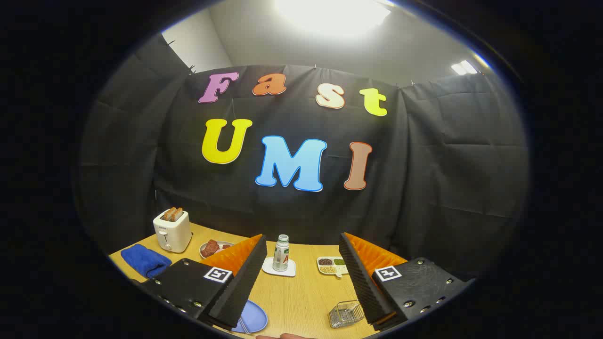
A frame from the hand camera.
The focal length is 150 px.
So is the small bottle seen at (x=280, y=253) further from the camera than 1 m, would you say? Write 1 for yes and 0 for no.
0
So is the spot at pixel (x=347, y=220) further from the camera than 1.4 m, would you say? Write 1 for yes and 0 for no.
0
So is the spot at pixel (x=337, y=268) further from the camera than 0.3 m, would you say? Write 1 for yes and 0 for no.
1
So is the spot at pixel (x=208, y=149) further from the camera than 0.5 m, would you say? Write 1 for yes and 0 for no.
1
